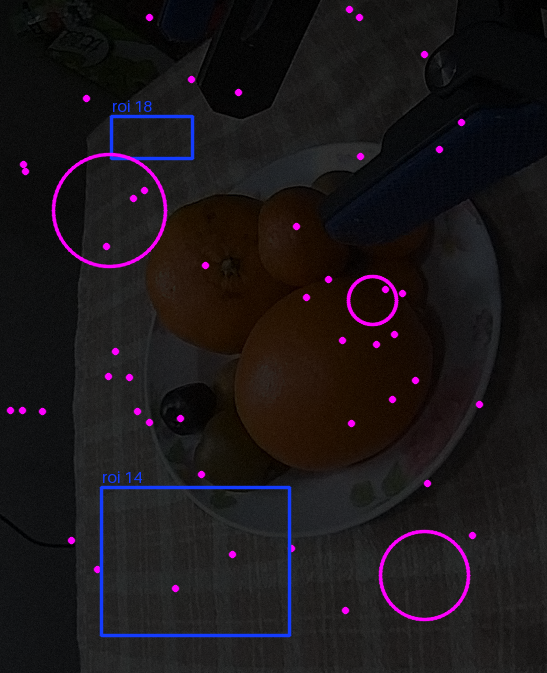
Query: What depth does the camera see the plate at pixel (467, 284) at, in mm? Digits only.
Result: 200
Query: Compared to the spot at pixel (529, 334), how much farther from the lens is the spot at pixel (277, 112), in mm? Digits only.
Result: 136
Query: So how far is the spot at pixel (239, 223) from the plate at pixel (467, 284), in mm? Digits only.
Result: 94
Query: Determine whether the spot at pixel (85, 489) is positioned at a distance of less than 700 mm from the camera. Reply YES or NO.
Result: YES
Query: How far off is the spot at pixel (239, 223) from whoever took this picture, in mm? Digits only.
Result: 231
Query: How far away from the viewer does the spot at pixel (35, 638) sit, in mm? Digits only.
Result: 398
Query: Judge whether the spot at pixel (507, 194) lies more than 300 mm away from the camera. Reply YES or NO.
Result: NO
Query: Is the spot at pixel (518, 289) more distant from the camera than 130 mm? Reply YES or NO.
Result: YES
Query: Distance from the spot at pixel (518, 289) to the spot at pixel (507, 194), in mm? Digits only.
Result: 45
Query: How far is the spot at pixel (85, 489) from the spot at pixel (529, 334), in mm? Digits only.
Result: 275
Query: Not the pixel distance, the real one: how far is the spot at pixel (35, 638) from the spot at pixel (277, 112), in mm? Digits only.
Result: 456
